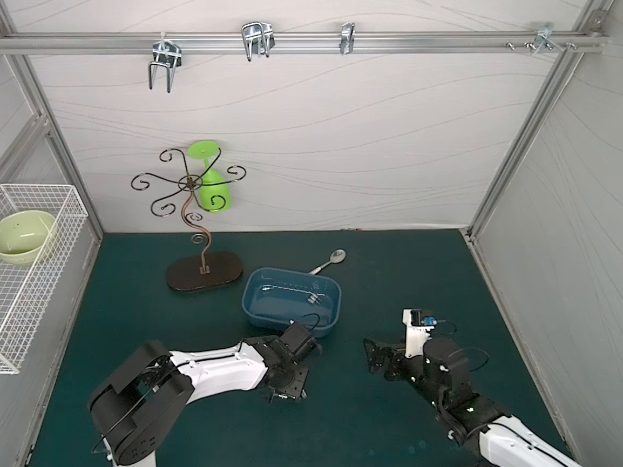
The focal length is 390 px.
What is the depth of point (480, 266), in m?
1.183
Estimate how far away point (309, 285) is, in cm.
108.4
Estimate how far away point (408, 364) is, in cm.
74.1
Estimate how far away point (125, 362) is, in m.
0.504
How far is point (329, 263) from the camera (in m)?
1.162
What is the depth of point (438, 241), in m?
1.227
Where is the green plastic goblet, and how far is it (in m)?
(214, 196), 0.846 m
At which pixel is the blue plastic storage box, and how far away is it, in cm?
(270, 296), 110.5 cm
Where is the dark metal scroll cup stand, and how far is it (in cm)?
(189, 277), 109.3 cm
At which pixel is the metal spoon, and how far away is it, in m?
(338, 255), 1.162 m
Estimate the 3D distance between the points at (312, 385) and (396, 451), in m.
0.218
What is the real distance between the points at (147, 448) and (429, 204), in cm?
105.1
